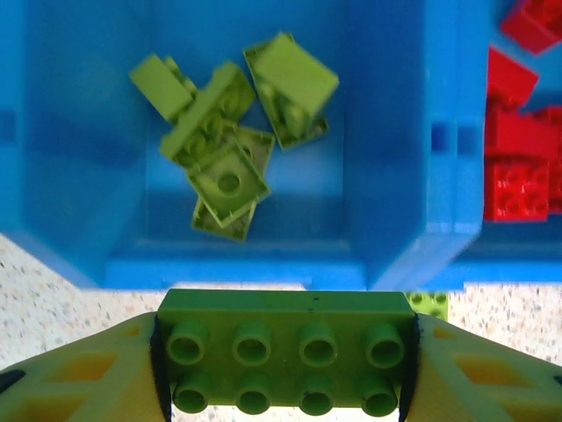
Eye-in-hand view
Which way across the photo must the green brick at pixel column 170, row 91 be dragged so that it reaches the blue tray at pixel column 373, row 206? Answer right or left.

right

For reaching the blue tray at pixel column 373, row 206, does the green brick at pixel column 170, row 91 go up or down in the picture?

down

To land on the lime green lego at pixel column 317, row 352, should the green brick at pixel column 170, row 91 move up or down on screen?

down

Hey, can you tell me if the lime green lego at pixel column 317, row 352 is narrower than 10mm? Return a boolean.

false

